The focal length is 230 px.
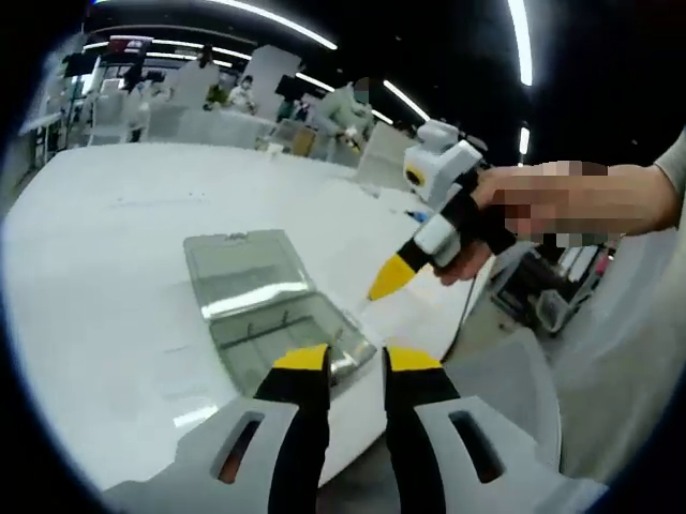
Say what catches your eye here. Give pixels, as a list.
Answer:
- white table (118, 246)

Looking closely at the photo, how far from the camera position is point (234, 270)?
0.269m

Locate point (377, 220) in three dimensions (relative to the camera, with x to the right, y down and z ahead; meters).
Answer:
(0.094, -0.107, 0.836)

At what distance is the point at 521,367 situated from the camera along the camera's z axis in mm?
191

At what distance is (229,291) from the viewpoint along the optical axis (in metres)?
0.246

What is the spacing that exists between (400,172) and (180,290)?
1.500 meters

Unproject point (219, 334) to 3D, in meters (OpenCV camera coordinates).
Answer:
(-0.145, 0.093, 0.205)

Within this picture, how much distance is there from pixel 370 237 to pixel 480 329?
5.831 feet

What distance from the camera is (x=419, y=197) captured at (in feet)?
5.850

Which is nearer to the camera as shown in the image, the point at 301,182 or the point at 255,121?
the point at 301,182

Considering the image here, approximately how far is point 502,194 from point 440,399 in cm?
20.3

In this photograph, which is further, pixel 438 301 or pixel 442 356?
pixel 438 301

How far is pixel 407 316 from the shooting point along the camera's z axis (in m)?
0.421

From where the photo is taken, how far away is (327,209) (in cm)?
71.7

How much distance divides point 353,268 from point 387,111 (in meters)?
4.900

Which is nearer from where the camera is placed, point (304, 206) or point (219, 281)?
point (219, 281)

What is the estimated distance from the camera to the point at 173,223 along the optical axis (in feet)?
1.130

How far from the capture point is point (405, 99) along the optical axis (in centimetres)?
407.2
